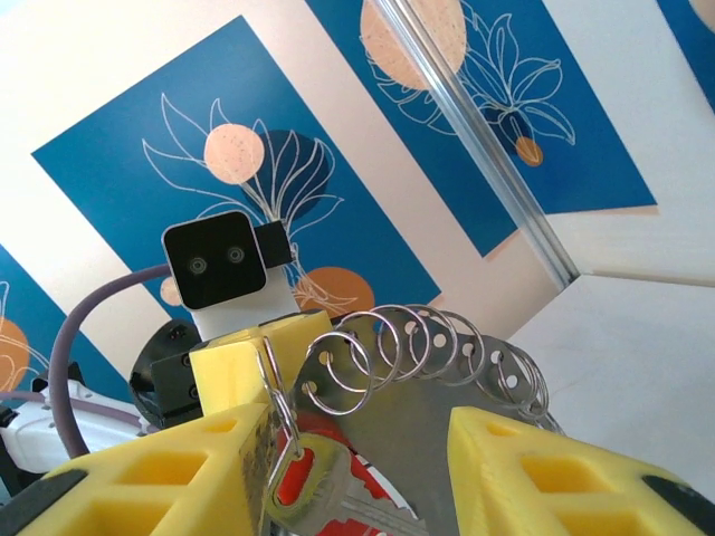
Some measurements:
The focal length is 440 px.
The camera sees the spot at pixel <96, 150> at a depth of 708 millimeters.
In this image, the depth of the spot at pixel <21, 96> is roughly 680 millimeters.
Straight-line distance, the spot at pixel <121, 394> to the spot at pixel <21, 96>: 502 millimeters.
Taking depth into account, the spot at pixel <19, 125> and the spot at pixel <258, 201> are 383 millimeters apart.
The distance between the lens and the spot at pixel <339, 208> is 802 millimeters.
